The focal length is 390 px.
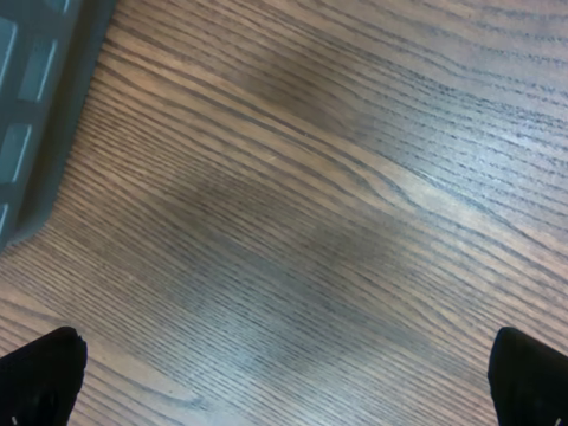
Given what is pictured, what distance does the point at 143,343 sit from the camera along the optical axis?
218mm

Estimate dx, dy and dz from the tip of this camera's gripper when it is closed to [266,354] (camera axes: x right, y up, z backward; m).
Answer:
(-0.008, -0.042, -0.112)

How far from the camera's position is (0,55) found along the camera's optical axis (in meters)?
0.129

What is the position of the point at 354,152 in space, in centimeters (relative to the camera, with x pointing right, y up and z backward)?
(3.4, 2.9, -18.4)

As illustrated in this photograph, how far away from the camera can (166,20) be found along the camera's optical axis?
0.190m

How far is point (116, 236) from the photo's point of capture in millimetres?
211

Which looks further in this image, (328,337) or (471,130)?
(328,337)

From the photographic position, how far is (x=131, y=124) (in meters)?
0.201

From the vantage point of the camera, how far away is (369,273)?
19.2 cm

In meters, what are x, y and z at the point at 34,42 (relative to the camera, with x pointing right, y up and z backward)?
(-0.092, 0.063, -0.141)

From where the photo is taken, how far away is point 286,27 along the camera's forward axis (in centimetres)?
18.2

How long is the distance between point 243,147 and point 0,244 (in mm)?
121

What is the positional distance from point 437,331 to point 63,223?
0.688 feet

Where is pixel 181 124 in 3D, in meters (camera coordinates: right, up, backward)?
(-0.052, 0.045, -0.196)

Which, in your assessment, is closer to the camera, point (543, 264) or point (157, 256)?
point (543, 264)

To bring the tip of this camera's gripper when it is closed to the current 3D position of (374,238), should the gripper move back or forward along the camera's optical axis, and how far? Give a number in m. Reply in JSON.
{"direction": "forward", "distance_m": 0.094}

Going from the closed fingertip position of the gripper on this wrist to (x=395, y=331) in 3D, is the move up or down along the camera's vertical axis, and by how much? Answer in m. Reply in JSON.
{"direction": "down", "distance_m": 0.026}

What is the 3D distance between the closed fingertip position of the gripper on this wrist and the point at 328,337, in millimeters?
112

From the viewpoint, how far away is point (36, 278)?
0.224 m

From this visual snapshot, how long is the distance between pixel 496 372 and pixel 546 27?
0.508ft

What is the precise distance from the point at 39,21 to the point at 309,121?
0.115 m

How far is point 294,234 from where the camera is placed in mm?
195

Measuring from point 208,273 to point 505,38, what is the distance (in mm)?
179

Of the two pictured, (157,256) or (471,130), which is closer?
(471,130)

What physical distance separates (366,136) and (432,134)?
0.030 m
